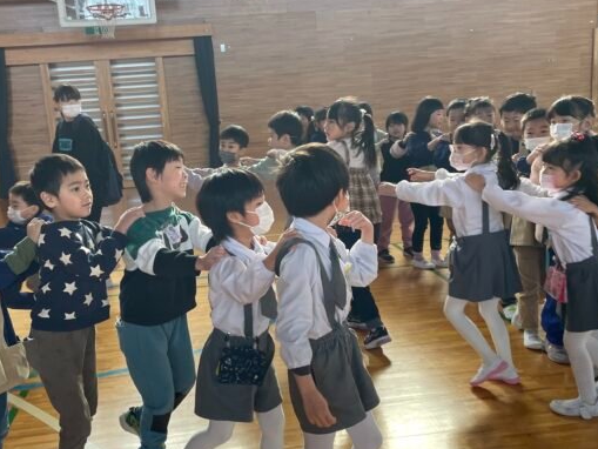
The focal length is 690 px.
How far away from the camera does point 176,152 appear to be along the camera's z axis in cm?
252

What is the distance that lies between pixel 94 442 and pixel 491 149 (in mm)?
2261

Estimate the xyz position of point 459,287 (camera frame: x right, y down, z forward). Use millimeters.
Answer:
(776, 306, 3368)

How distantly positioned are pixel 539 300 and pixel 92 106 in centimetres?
867

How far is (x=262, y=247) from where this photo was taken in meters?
2.29

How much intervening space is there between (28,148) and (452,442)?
9761mm

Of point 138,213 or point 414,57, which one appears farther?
point 414,57

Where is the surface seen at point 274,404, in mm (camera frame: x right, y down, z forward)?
(-83, 609, 2296)

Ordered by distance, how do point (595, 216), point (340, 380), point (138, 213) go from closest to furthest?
point (340, 380) < point (138, 213) < point (595, 216)

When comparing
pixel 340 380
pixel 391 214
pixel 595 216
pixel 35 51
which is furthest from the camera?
pixel 35 51

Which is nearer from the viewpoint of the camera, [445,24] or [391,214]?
[391,214]

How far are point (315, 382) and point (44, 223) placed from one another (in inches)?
40.7

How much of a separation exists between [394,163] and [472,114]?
1.02 metres

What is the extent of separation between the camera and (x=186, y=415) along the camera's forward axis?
3296mm

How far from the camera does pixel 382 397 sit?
341 cm

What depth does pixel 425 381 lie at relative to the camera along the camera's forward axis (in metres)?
3.58

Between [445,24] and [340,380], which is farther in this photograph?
[445,24]

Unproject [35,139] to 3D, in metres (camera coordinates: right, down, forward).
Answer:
(-4.27, -1.38, 11.00)

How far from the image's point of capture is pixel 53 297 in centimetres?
224

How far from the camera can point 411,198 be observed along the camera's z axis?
3.27 m

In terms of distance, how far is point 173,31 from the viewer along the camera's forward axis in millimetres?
10931

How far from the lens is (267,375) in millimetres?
2267

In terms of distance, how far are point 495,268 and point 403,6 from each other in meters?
9.15
